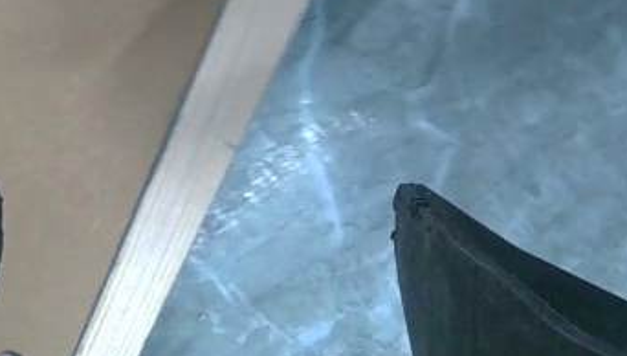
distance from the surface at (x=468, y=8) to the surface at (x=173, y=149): 70 mm
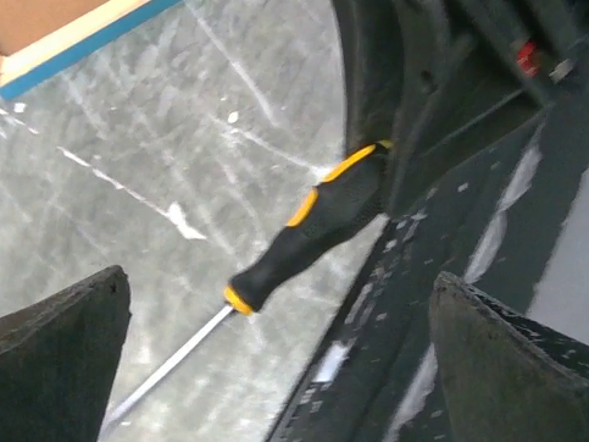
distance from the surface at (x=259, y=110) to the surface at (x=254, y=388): 193 mm
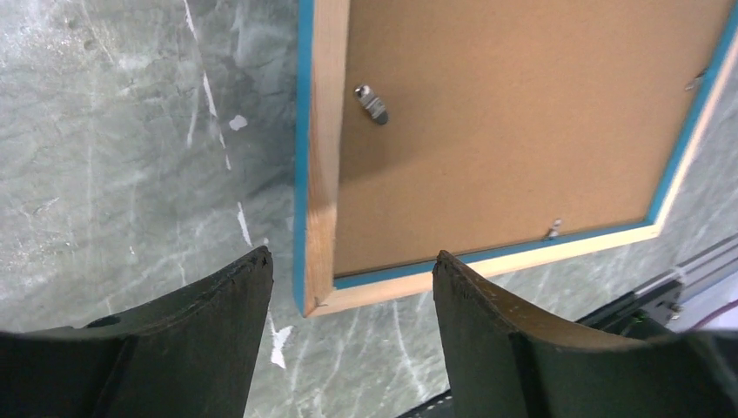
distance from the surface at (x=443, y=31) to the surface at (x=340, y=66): 62 mm
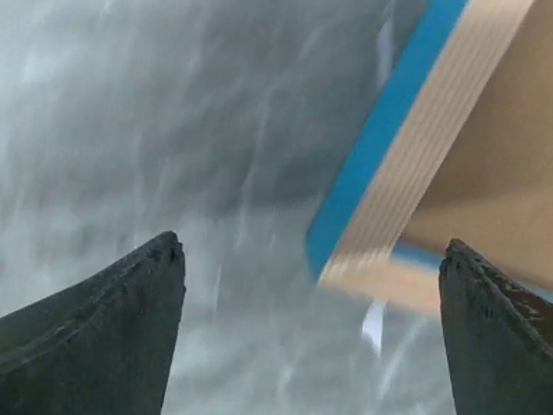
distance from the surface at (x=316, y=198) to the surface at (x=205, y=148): 35 mm
